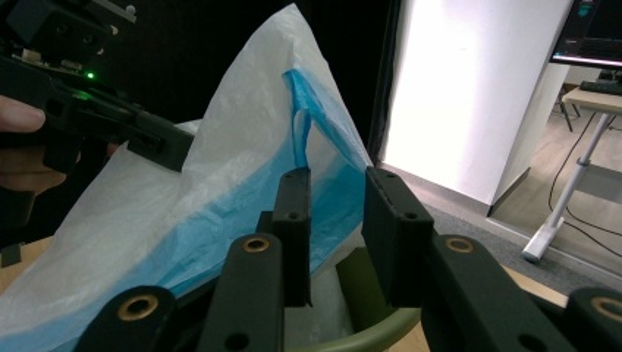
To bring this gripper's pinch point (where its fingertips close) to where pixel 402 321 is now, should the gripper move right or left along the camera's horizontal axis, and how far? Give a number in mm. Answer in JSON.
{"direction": "right", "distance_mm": 37}

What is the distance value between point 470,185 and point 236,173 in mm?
1871

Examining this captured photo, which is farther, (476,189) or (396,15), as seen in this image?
(476,189)

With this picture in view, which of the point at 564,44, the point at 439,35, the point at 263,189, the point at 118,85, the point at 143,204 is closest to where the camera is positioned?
the point at 263,189

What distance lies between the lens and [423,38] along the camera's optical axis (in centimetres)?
168.1

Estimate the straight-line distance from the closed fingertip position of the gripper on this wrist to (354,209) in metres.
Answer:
0.02

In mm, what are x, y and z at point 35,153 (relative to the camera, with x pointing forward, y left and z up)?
(191, 166, 13)

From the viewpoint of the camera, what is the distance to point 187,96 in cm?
125.1

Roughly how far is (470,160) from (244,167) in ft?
5.97

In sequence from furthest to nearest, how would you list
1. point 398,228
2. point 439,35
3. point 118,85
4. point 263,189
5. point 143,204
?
point 439,35 > point 118,85 > point 143,204 > point 263,189 > point 398,228

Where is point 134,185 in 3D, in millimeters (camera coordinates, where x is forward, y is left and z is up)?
(186, 103, -6)

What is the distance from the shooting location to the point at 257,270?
0.06m

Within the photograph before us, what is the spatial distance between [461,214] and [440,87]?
0.71 m

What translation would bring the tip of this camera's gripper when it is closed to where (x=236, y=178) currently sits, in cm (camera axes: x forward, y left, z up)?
(3.5, 4.3, 0.5)

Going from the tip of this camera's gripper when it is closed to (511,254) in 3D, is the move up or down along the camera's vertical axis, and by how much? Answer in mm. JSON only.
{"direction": "down", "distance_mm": 365}

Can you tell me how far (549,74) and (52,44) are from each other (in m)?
1.90

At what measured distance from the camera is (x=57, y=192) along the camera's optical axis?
1.06 meters

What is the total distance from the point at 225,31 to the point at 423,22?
103.1cm

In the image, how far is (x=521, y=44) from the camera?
4.663ft

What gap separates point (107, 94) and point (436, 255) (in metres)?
0.23

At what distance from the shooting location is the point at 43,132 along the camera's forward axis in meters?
0.18

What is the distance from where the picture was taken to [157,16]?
1079 millimetres

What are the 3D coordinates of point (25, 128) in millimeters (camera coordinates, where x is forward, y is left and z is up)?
(164, 147, 24)

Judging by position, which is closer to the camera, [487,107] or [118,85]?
[118,85]

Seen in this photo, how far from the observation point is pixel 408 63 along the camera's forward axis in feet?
5.83

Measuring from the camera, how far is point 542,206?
1880 mm
